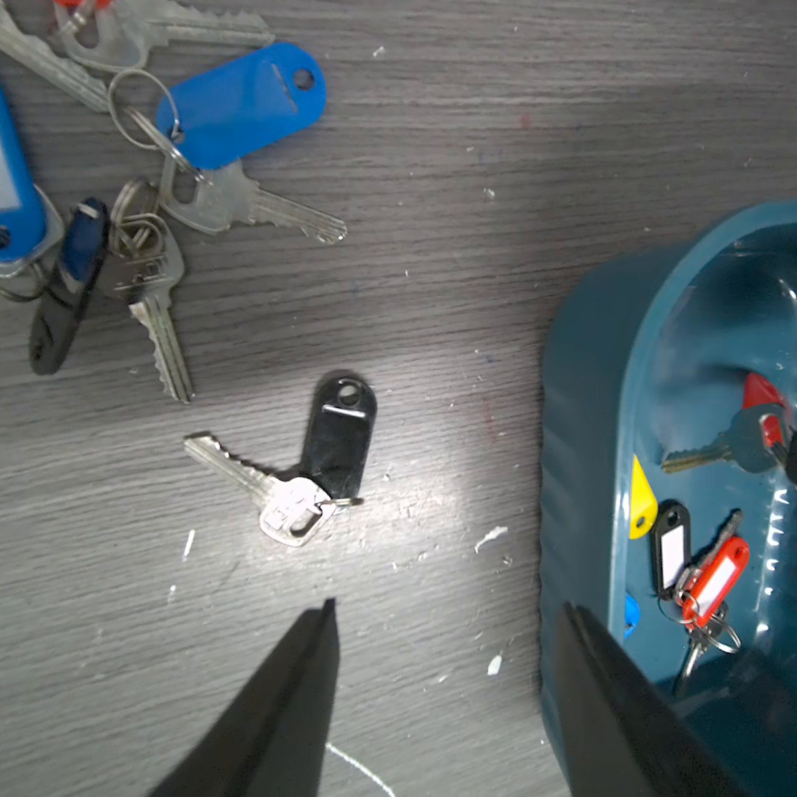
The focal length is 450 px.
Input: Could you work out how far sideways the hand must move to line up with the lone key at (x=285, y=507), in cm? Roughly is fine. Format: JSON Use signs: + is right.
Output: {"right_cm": -5}
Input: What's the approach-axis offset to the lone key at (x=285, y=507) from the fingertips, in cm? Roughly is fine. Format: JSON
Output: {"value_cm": 6}
